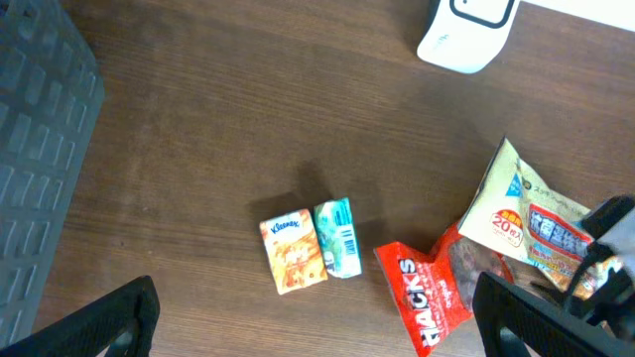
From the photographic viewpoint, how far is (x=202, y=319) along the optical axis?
1.073 feet

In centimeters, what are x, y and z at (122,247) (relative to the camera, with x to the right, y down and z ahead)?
(-20.2, 6.9, 32.8)

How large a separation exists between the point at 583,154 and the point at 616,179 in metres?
0.058

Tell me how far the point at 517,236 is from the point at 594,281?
8.7 centimetres

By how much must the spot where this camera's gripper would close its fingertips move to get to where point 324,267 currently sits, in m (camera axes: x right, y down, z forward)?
(0.007, 0.058, 0.242)

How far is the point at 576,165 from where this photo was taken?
1.417ft

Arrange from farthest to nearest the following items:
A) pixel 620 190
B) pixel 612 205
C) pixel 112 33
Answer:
pixel 620 190, pixel 112 33, pixel 612 205

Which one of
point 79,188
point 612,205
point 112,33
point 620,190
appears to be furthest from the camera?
point 620,190

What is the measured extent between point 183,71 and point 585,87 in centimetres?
54.8

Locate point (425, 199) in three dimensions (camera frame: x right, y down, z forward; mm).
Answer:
(128, 24, 389)

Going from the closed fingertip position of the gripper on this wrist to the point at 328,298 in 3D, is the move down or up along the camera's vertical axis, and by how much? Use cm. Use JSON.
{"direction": "down", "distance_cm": 9.6}

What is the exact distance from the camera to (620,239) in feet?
0.858

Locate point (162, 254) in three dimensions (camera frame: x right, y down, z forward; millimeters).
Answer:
(-163, 77, 332)

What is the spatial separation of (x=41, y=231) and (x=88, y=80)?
0.147 m

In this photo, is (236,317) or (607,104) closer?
(236,317)

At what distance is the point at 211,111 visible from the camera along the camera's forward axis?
0.368m

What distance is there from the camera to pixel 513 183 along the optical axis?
36.4 cm

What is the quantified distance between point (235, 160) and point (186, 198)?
67 mm

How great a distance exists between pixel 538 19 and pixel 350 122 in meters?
0.335

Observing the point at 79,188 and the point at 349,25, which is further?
the point at 349,25

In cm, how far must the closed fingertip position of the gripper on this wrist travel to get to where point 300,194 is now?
27.2

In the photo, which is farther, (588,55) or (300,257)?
(588,55)

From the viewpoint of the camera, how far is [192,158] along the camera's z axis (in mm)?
355

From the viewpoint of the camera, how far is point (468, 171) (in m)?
0.405

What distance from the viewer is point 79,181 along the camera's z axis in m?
0.332

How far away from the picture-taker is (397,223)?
378 millimetres

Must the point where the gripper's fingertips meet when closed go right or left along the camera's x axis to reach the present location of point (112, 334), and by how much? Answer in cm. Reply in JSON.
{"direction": "left", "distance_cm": 4.8}
